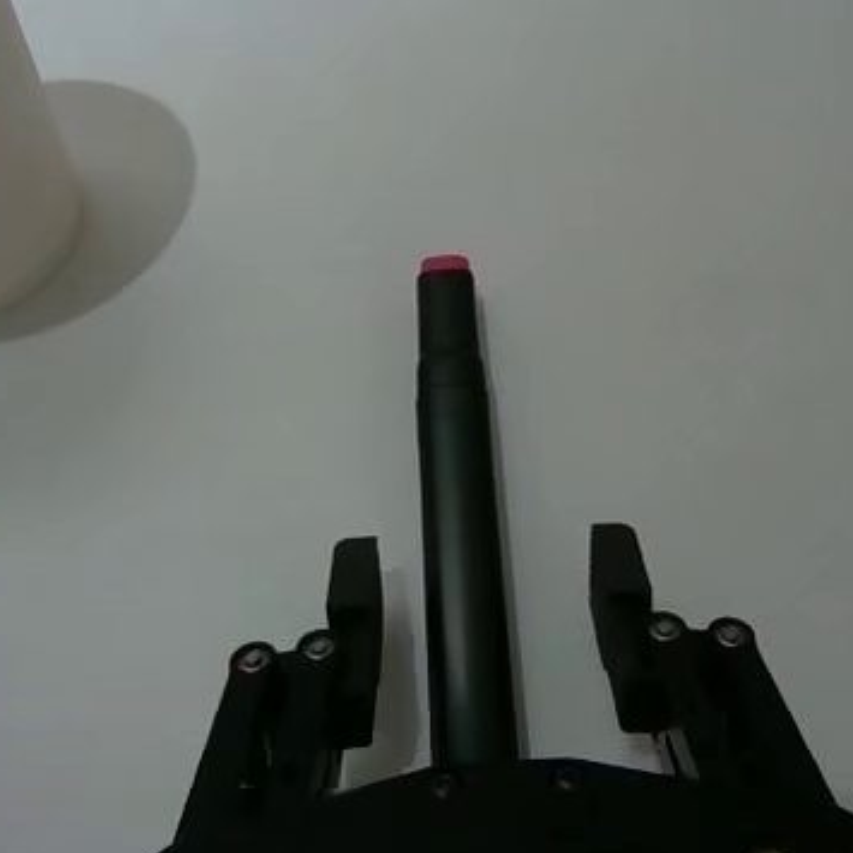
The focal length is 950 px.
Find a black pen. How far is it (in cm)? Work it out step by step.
Position in the image: (464, 582)
Opposite edges: (423, 512), (495, 507)
Size in pixels = sqrt((495 - 423)^2 + (512 - 507)^2) = 72 px
Physical size: about 1.5 cm
Distance = focal length * physical size / size in pixels = 950 * 1.5 / 72 = 19.8 cm
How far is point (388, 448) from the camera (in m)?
0.228
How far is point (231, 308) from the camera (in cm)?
25.1
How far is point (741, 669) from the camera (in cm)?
14.2
